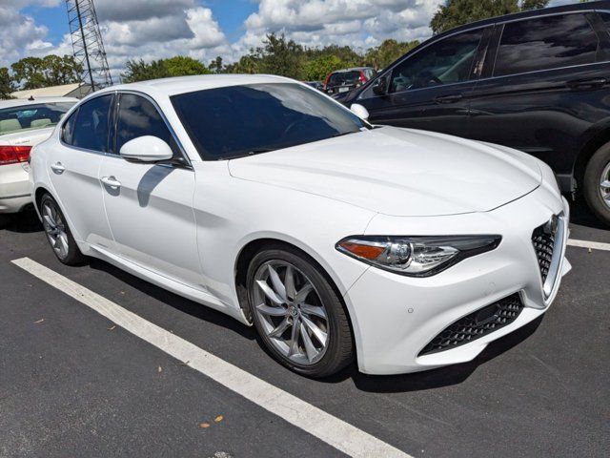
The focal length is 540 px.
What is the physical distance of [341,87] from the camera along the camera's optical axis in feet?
74.3

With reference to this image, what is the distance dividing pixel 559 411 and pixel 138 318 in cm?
272

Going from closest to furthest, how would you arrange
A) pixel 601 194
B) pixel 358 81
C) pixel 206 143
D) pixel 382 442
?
1. pixel 382 442
2. pixel 206 143
3. pixel 601 194
4. pixel 358 81

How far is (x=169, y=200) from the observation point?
3230 mm

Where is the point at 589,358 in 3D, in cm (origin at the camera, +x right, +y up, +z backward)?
(148, -67, -279)

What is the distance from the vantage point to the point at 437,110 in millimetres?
5230

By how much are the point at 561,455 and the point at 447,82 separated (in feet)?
12.6

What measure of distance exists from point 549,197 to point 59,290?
376 centimetres

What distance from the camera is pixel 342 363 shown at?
2.64 metres

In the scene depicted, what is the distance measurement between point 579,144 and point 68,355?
4.13 meters

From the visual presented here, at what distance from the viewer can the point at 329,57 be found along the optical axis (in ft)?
217

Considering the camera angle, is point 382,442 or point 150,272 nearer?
point 382,442

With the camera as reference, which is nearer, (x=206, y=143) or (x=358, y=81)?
(x=206, y=143)

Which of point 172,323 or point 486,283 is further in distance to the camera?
point 172,323

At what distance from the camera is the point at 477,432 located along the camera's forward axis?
235 centimetres

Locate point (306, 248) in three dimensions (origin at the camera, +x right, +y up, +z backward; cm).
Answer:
(1, -9, -250)

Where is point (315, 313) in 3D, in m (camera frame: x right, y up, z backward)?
(0.05, -0.42, -2.67)

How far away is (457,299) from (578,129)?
2.79 m

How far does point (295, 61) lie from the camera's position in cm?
4322

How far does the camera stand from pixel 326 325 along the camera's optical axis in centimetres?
264

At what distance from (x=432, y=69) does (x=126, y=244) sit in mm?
3448

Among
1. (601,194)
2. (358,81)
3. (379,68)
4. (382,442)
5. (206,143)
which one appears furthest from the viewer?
(379,68)

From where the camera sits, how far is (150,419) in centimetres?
267
